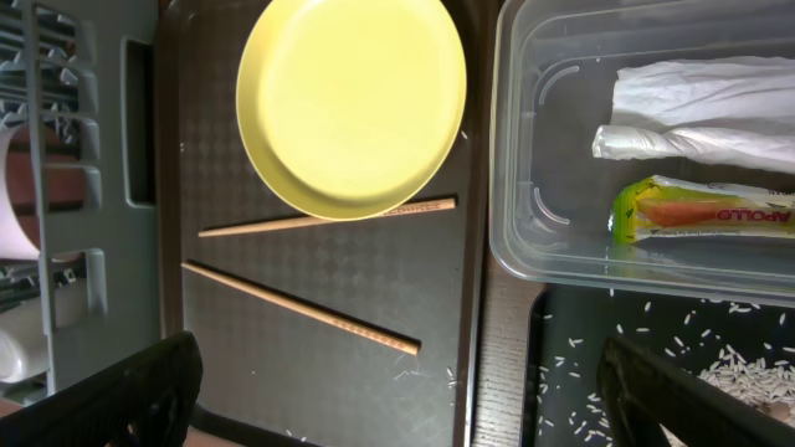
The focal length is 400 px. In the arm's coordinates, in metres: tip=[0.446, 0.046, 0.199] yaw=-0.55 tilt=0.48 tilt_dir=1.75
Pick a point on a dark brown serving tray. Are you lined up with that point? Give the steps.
Dark brown serving tray: pixel (302, 380)
Spot straight below the gripper: (489, 250)
Gap right in the image ≈ -0.159 m
Gap up in the image ≈ -0.126 m
Image right, in the arm's axes = (cos(yaw), sin(yaw)) = (cos(-0.55), sin(-0.55)) = (0.853, -0.523)
Image up, in the arm's axes = (-sin(yaw), cos(yaw)) = (0.523, 0.853)
Move = gap right · image right + gap up · image up = -0.159 · (0.853, -0.523) + (-0.126) · (0.523, 0.853) = (-0.202, -0.024) m
Goal = tip + move = (0.446, 0.046) + (-0.202, -0.024) = (0.244, 0.022) m
Length of the move = √((-0.202)² + (-0.024)²) = 0.203 m
Lined up (within 0.02 m)? 0.203 ≥ 0.02, so no
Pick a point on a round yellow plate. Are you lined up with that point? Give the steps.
Round yellow plate: pixel (352, 76)
Spot straight below the gripper: (489, 250)
Gap right in the image ≈ -0.106 m
Gap up in the image ≈ 0.129 m
Image right, in the arm's axes = (cos(yaw), sin(yaw)) = (cos(-0.55), sin(-0.55)) = (0.853, -0.523)
Image up, in the arm's axes = (-sin(yaw), cos(yaw)) = (0.523, 0.853)
Move = gap right · image right + gap up · image up = -0.106 · (0.853, -0.523) + 0.129 · (0.523, 0.853) = (-0.023, 0.165) m
Goal = tip + move = (0.446, 0.046) + (-0.023, 0.165) = (0.423, 0.211) m
Length of the move = √((-0.023)² + 0.165²) = 0.167 m
Lined up (within 0.02 m)? 0.167 ≥ 0.02, so no
